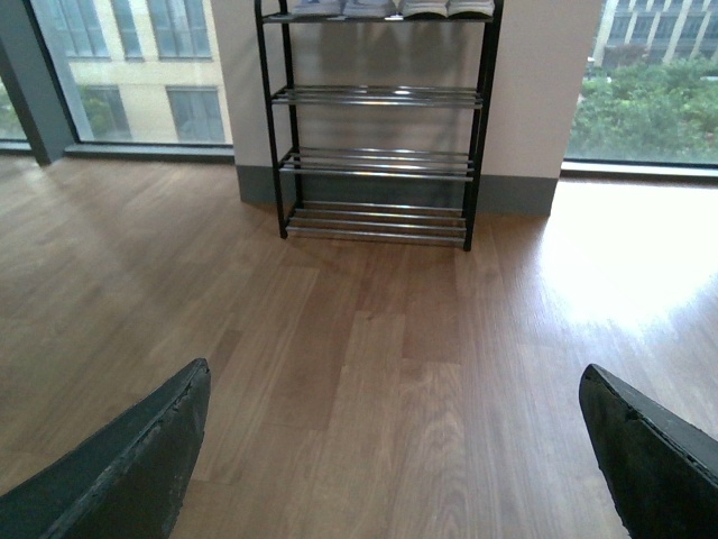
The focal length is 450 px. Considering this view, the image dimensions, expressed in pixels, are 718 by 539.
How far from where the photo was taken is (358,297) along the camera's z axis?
101.4 cm

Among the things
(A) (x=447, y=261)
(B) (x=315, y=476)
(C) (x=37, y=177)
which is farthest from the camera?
(C) (x=37, y=177)

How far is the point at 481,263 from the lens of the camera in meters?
1.13

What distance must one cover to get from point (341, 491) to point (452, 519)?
6.14 inches

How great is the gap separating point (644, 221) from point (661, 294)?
40.6cm

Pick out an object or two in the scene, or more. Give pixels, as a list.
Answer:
- rack (378,100)

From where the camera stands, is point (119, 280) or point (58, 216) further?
point (58, 216)

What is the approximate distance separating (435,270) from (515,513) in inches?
24.01

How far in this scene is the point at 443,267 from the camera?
3.668 feet

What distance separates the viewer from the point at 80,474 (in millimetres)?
65

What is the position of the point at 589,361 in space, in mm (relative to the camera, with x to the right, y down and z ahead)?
(432, 162, 834)

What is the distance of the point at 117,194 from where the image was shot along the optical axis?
1552mm

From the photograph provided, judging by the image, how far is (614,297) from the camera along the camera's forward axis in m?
1.00

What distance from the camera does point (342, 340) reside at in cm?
89.4

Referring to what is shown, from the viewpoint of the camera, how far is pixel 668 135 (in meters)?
1.46

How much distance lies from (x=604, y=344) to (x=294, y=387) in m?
0.60

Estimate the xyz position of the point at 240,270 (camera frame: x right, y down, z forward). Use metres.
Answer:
(-0.298, -0.012, 1.121)

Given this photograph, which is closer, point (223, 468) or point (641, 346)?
point (223, 468)
